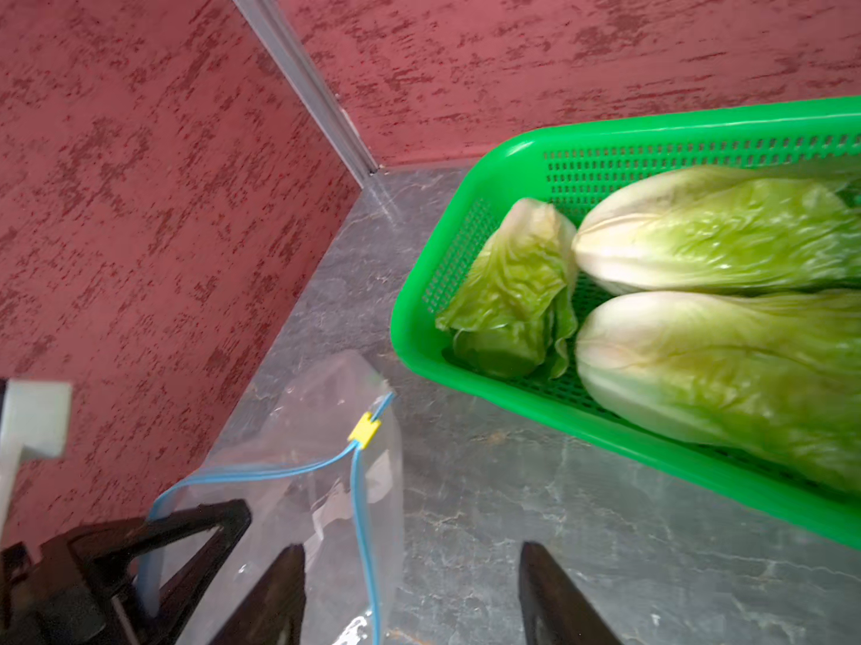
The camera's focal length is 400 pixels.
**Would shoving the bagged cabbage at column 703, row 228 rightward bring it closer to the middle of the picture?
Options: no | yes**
no

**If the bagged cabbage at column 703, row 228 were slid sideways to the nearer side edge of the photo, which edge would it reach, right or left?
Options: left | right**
right

